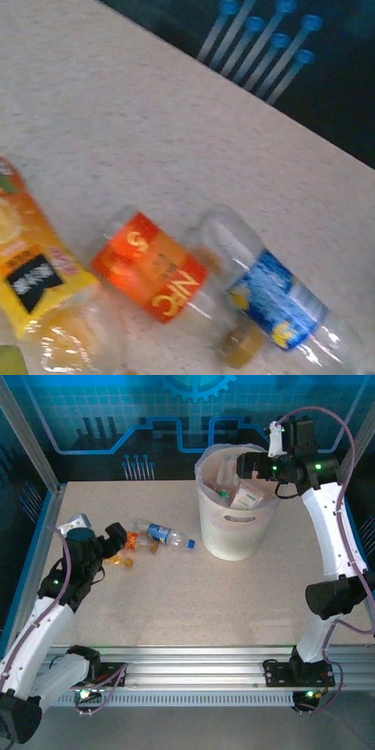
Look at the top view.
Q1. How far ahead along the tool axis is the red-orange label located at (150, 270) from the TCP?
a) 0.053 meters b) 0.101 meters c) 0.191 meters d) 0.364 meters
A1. c) 0.191 meters

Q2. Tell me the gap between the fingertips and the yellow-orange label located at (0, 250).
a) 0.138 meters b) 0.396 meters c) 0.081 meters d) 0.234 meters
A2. d) 0.234 meters

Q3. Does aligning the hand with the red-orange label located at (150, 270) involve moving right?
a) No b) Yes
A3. a) No

